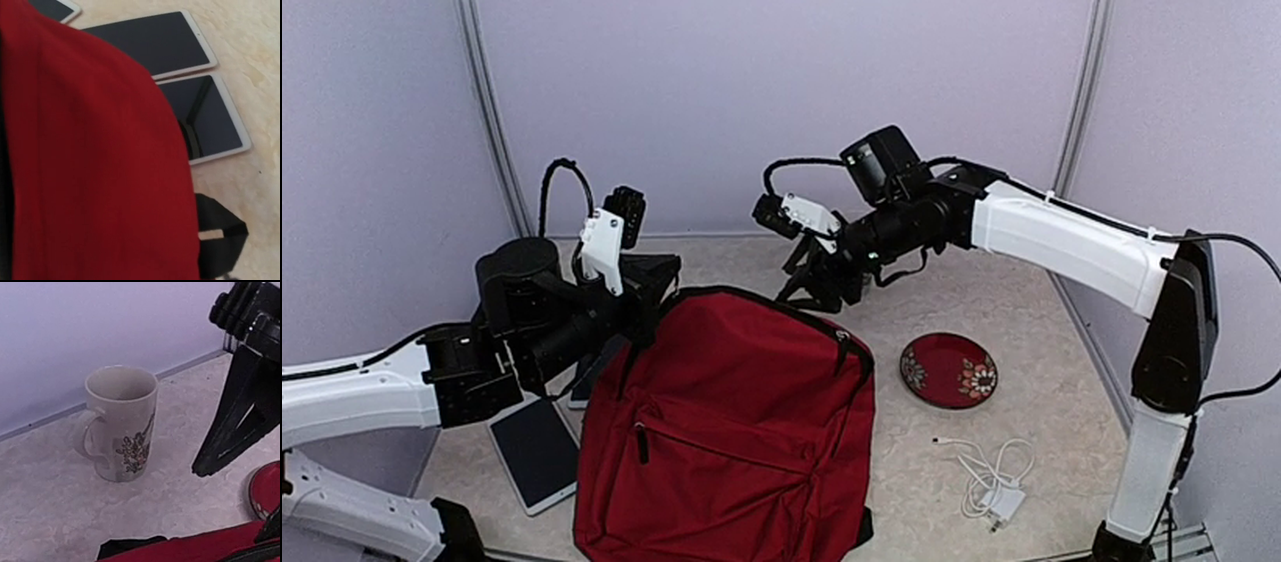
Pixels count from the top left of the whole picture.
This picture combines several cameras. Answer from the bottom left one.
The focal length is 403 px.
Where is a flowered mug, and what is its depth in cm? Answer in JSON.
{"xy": [120, 423], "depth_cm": 48.4}
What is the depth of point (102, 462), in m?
0.533
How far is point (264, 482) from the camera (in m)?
0.508
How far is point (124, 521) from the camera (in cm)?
48.7
